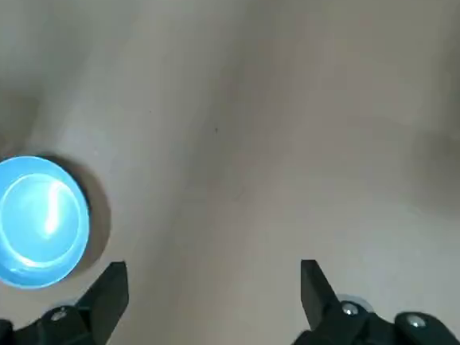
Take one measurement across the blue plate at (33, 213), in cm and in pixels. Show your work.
Actual span ≈ 20.0 cm
Edge pixels: (33, 157), (33, 288)
Span in pixels = 288 − 157 = 131 px
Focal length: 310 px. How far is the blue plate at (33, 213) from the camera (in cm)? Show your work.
Depth = focal length × actual span / span in pixels = 310 × 20.0 / 131 = 47.3 cm
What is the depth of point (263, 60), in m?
0.435
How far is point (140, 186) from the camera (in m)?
0.463
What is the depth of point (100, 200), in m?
0.471
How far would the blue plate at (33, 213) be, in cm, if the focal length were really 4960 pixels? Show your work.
Depth = focal length × actual span / span in pixels = 4960 × 20.0 / 131 = 757.3 cm
